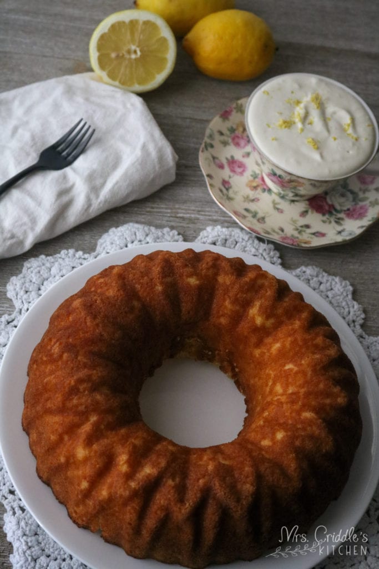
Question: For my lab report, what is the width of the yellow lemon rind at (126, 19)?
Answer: The yellow lemon rind at (126, 19): about 0.073 m.

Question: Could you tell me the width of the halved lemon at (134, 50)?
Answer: 0.075 m, roughly.

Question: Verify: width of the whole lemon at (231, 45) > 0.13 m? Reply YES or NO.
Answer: NO

